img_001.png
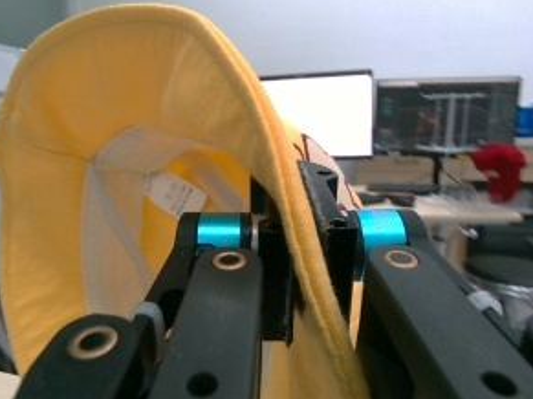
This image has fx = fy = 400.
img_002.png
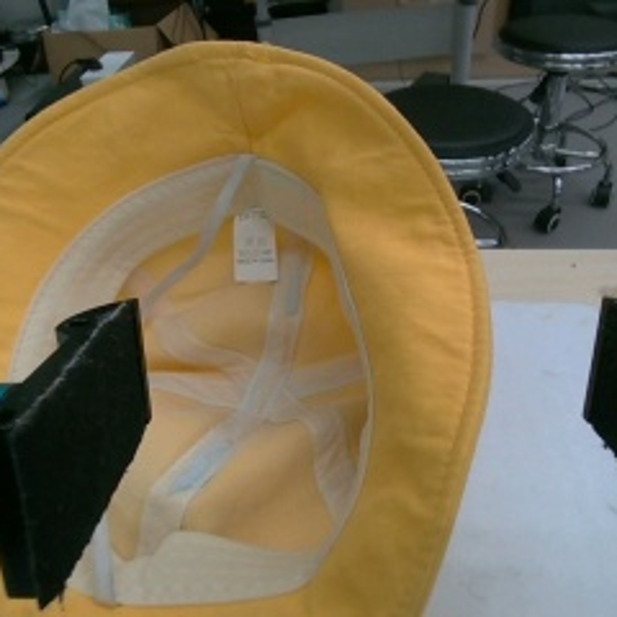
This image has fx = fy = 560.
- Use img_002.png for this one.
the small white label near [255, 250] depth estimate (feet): 0.8
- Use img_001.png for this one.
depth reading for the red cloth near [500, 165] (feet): 4.3
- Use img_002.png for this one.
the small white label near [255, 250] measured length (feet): 0.1
